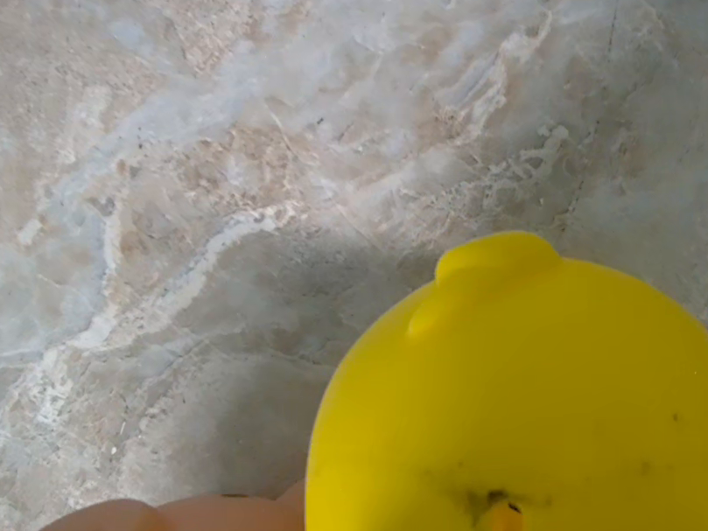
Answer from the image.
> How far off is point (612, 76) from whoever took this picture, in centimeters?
16.7 cm
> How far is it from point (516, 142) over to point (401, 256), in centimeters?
5.0 cm
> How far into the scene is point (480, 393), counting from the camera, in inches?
3.6 in
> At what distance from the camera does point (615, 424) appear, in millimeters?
85 mm
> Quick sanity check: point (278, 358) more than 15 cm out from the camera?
Yes
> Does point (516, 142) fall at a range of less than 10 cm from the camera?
No
